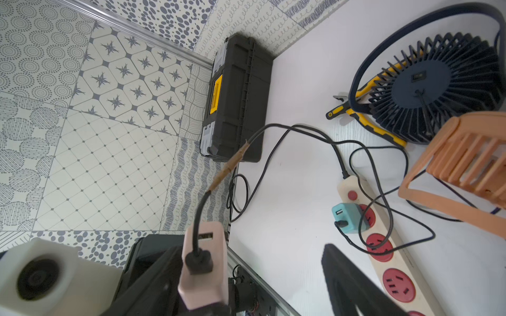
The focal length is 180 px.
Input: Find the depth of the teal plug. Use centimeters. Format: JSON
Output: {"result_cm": 27.7}
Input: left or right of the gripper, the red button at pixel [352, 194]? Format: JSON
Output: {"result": "right"}
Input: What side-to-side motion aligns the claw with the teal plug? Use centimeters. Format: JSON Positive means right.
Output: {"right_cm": 14.9}
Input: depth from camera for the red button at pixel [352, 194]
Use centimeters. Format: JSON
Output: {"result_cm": 32.2}
